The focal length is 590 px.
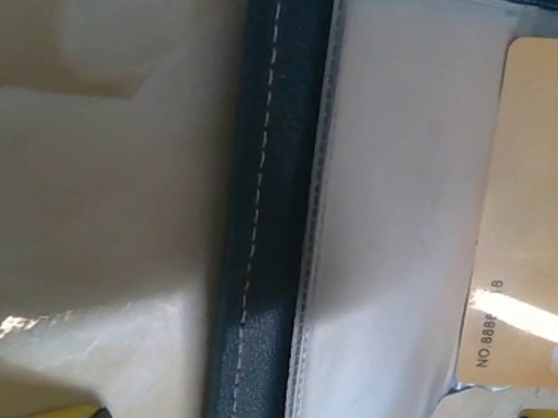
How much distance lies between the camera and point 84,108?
0.08m

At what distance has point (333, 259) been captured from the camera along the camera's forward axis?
101 millimetres

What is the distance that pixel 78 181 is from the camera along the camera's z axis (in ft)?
0.26

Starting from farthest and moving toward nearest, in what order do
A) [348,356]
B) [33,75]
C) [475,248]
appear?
[475,248] → [348,356] → [33,75]

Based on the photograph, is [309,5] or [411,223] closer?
[309,5]

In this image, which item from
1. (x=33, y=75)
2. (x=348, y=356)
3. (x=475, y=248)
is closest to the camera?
(x=33, y=75)

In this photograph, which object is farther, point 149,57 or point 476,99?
point 476,99

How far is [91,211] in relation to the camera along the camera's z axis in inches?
3.22

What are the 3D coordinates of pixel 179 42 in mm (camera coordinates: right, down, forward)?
(-14, -23, 82)

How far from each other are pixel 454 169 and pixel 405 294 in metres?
0.03

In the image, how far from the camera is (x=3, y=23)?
0.07 metres

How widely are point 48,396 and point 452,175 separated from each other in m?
0.08

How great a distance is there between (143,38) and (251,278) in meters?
0.04

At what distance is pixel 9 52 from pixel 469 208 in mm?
93

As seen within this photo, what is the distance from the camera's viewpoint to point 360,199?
101 mm

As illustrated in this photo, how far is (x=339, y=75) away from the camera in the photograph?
0.298 feet

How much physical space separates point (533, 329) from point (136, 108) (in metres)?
0.11

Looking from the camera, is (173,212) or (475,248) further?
(475,248)

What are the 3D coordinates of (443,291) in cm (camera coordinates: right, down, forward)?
(3.6, 1.8, 12.7)

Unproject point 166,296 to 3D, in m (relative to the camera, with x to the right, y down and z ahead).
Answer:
(-0.018, 0.014, 0.094)

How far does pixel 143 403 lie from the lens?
9.8cm

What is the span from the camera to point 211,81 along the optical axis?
0.284ft
